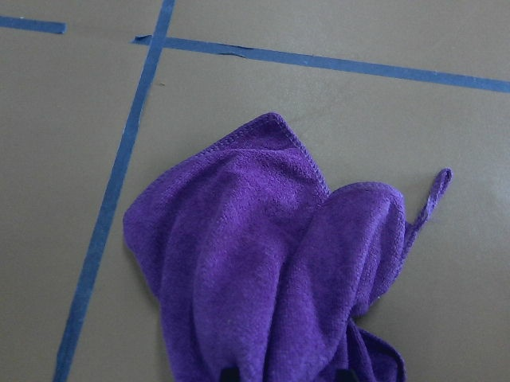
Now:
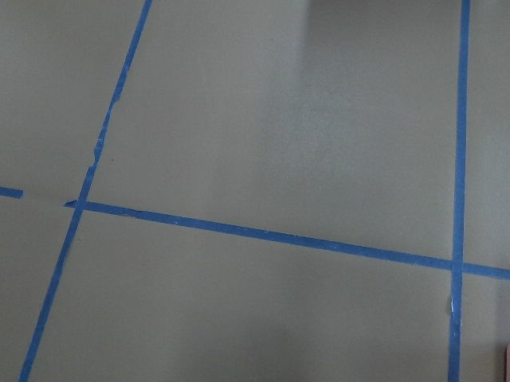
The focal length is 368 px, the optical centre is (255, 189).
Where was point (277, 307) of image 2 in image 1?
[470, 164]
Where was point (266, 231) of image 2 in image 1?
[433, 72]
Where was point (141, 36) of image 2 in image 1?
out of view
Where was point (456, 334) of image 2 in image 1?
out of view
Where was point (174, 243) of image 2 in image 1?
[307, 88]
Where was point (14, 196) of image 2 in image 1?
[52, 31]
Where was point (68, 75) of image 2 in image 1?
out of view
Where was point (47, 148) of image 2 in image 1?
out of view
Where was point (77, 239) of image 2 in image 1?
[159, 83]
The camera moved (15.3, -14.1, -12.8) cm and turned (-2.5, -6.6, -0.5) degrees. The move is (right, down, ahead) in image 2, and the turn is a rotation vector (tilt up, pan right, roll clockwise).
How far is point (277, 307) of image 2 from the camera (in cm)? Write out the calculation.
Same point in image 1: (470, 164)
Lens distortion: small
With the camera's turn undone = (470, 164) rotated by (2.5, 6.6, 0.5) degrees = (533, 147)
Disparity in x = 533 - 277 = 256 px
Pixels from centre = 533 - 255 = 278 px
Depth = (focal length * move right - pixels from centre * move ahead) / disparity = (368 * 15.3 - 278 * (-12.8)) / 256 = (5630.4 - (-3558.4)) / 256 = 9188.8 / 256 = 35.9 cm
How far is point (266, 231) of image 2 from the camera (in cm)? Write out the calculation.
Same point in image 1: (433, 72)
Lens distortion: small
With the camera's turn undone = (433, 72) rotated by (2.5, 6.6, 0.5) degrees = (493, 47)
Disparity in x = 493 - 266 = 227 px
Pixels from centre = 493 - 255 = 238 px
Depth = (focal length * move right - pixels from centre * move ahead) / disparity = (368 * 15.3 - 238 * (-12.8)) / 227 = (5630.4 - (-3046.4)) / 227 = 8676.8 / 227 = 38.2 cm
